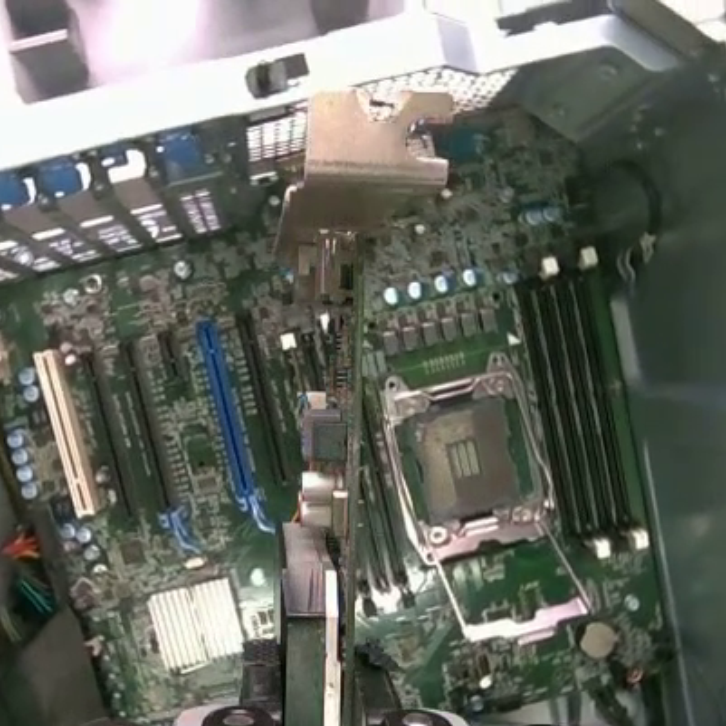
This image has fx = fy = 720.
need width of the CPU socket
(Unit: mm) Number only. 78
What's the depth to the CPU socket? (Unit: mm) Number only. 376
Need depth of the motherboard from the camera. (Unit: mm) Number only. 370
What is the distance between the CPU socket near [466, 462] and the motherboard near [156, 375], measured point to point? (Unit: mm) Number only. 168
